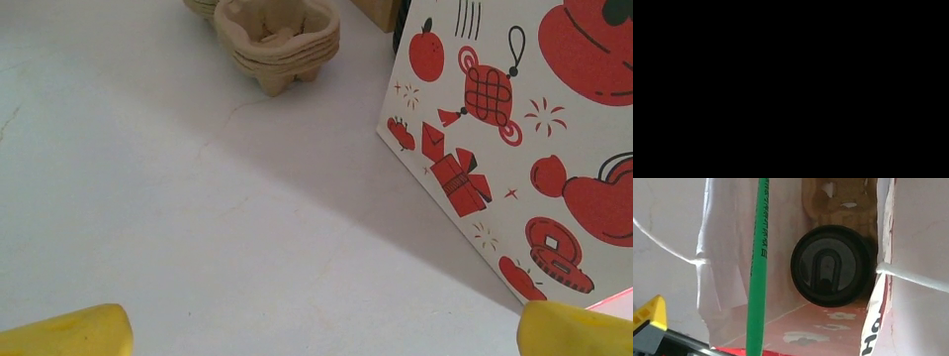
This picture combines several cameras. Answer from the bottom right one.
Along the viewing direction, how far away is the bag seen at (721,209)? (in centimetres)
24.6 centimetres
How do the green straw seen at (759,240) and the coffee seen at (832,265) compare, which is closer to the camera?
the green straw
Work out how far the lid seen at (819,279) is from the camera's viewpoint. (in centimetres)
32.6 centimetres
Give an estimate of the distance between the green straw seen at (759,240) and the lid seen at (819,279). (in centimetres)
22.4 centimetres
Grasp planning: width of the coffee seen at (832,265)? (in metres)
0.086 metres
